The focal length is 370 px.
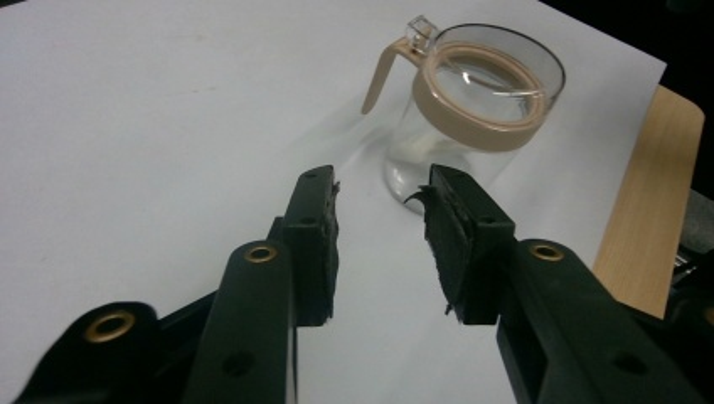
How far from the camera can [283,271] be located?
7.0 cm

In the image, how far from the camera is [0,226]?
20.4cm

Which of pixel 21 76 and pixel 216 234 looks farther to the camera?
pixel 21 76

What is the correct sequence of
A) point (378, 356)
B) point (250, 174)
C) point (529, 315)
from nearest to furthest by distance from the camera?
point (529, 315)
point (378, 356)
point (250, 174)

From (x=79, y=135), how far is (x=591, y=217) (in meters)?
0.394

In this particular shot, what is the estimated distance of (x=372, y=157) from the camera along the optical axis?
0.959 feet

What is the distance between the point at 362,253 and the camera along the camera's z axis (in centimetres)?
24.2

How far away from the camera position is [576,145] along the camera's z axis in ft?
1.164

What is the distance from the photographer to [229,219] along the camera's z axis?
236 mm

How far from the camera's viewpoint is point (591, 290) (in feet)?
0.209

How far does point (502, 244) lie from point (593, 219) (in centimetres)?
27.9

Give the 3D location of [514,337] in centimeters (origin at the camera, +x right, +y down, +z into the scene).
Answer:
(3.1, 2.7, 7.3)

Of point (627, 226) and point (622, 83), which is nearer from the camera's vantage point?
point (627, 226)

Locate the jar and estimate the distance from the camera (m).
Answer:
(475, 110), 0.214 m

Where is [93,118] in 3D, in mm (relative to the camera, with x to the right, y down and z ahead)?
(-187, -59, 257)

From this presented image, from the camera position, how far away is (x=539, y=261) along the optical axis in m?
0.071

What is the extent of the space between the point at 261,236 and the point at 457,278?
171 mm
